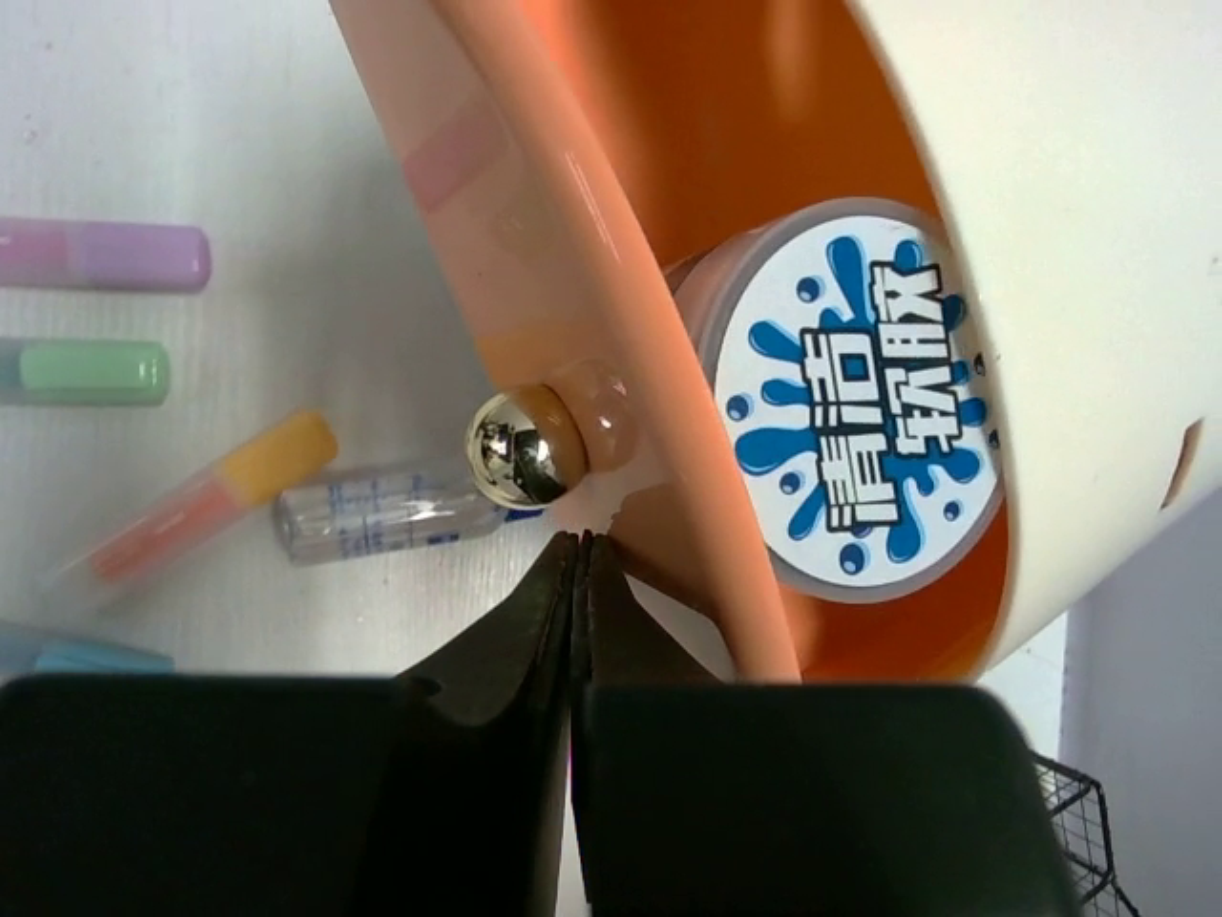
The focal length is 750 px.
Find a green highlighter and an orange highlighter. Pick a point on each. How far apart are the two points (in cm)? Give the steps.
Green highlighter: at (100, 373), depth ~ 27.6 cm
Orange highlighter: at (287, 453), depth ~ 29.9 cm
Offset in the image plane ~ 6.8 cm
Depth offset = 29.9 - 27.6 = 2.3 cm
Straight-line distance = sqrt(offset in the image plane**2 + depth offset**2) = sqrt(6.8**2 + 2.3**2) = 7.2 cm
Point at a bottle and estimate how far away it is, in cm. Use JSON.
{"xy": [413, 505], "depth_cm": 31.2}
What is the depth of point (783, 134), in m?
0.166
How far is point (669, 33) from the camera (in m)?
0.162
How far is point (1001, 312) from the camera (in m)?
0.123
